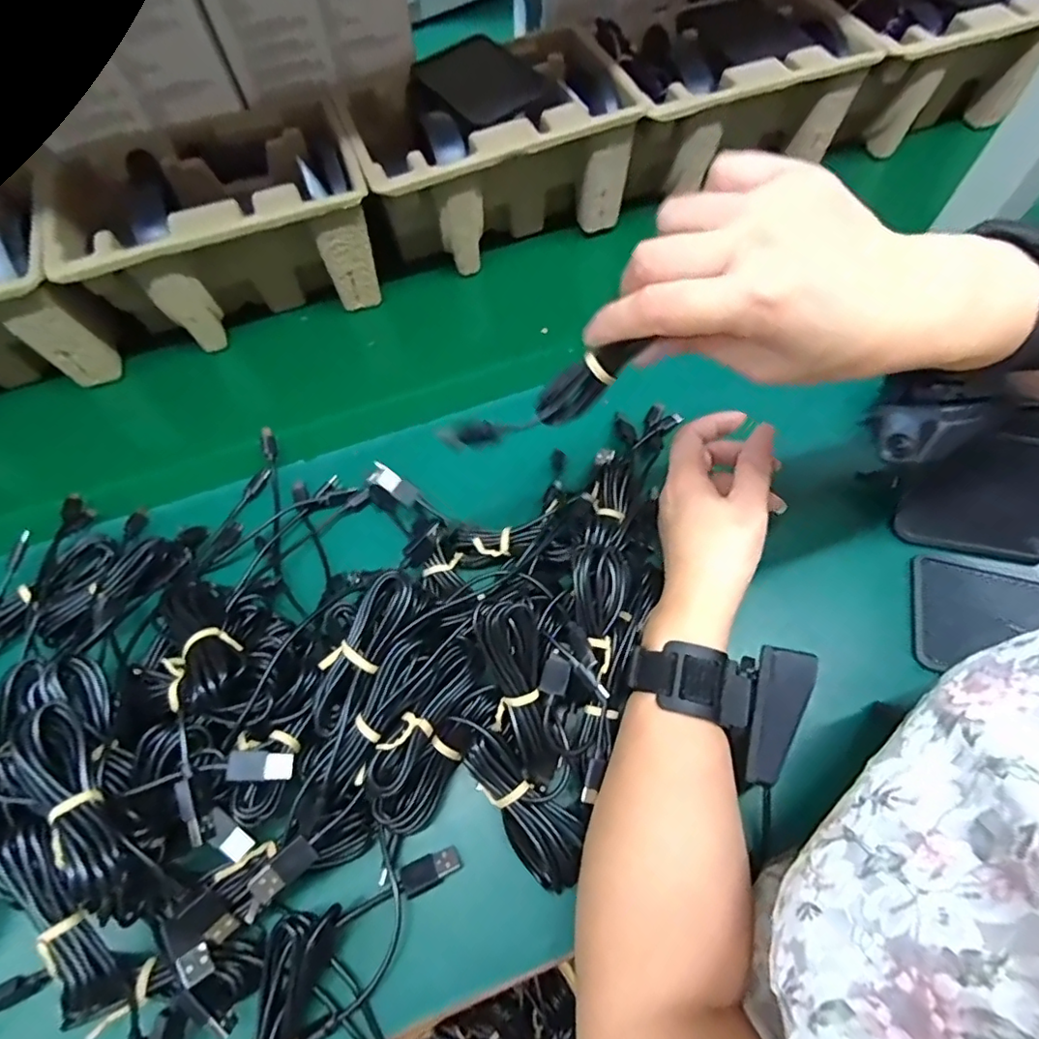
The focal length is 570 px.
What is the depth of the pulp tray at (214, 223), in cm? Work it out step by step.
Edges: (45, 266), (364, 208)
Actual size ≈ 26.9 cm
Size in the image = √((364 - 45)² + (266 - 208)²) = 324 px
Distance = focal length · actual size / size in the image = 570 · 26.9 / 324 = 47.3 cm
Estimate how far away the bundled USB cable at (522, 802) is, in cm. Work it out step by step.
Edges: (467, 727), (578, 874)
Actual size ≈ 9.9 cm
Size in the image = √((578 - 467)² + (874 - 727)²) = 184 px
Distance = focal length · actual size / size in the image = 570 · 9.9 / 184 = 30.7 cm
